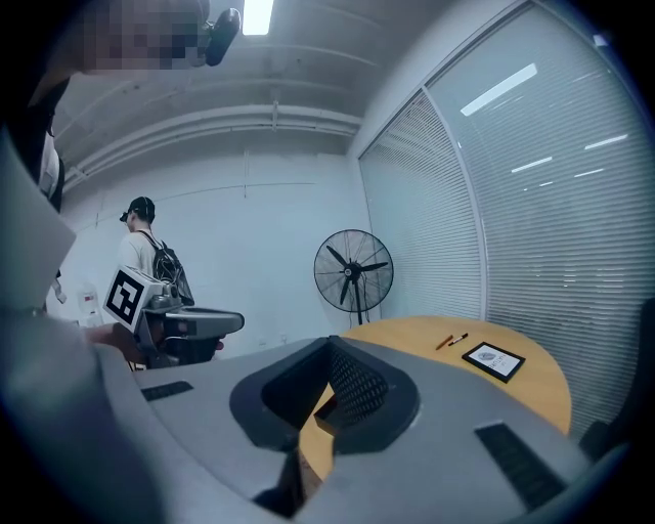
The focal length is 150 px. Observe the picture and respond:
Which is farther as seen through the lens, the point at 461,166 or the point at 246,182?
the point at 246,182

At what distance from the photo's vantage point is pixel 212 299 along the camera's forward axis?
1383 millimetres

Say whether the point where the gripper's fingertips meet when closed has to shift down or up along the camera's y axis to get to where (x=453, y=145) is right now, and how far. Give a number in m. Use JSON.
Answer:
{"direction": "up", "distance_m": 0.774}

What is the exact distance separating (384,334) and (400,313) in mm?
755

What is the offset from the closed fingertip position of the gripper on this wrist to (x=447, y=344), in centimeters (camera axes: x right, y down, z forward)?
(53.2, 31.4, 43.0)

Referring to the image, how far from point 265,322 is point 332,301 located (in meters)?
0.763

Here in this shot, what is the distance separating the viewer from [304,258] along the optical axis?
1.690 meters

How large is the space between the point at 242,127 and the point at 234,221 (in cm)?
104.2

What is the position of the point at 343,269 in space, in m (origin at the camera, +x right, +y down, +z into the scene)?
(0.138, 0.080, 1.452)

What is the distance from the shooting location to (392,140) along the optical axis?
1.151 m

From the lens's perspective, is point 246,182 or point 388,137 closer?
point 388,137

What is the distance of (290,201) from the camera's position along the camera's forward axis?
5.490 feet

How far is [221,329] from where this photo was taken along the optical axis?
0.571 ft

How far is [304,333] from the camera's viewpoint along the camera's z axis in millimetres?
1657

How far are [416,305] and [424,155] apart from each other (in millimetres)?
1201

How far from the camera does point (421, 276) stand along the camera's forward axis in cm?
113.2

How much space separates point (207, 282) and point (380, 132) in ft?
7.687

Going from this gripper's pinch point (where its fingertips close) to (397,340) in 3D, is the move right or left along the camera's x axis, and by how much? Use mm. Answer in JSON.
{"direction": "right", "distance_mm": 344}

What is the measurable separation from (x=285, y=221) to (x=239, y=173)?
0.813 meters

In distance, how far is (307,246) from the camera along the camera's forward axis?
1.703m

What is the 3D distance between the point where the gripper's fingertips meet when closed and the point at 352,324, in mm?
1870

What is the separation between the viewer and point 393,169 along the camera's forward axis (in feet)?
4.045

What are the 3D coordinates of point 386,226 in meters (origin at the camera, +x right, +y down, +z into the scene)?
(0.572, -0.343, 1.467)

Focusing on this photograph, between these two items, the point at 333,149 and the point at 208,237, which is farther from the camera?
the point at 333,149

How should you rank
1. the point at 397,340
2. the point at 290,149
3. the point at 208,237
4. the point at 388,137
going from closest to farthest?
the point at 397,340 → the point at 388,137 → the point at 208,237 → the point at 290,149

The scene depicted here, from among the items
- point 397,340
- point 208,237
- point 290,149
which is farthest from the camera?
point 290,149

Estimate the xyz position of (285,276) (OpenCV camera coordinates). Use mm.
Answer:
(-468, 168, 1624)
